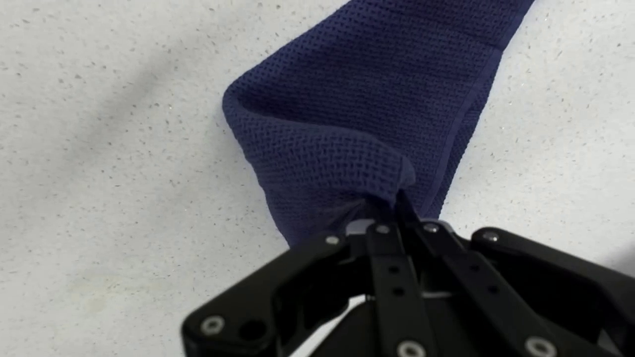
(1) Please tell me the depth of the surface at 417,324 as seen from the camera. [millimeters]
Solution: 77 millimeters
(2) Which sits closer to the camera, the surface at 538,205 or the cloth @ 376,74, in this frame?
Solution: the cloth @ 376,74
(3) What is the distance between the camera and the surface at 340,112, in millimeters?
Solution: 260 millimeters
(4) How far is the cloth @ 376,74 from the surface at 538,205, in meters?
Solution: 0.223 meters
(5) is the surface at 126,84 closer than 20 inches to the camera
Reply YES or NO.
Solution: YES
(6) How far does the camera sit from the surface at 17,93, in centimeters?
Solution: 25.0 centimeters
